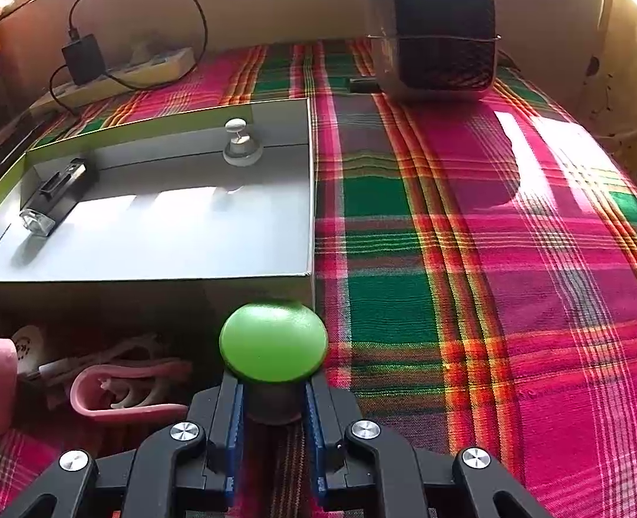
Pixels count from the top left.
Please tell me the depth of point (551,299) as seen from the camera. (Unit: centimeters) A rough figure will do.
Looks like 15cm.

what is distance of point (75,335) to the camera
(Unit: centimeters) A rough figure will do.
Roughly 14cm.

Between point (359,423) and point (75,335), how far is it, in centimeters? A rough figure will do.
It comes to 14cm.

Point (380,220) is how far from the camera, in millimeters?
It's 190mm away.

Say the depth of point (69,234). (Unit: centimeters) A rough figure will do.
It's about 20cm away.

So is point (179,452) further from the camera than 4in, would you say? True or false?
False

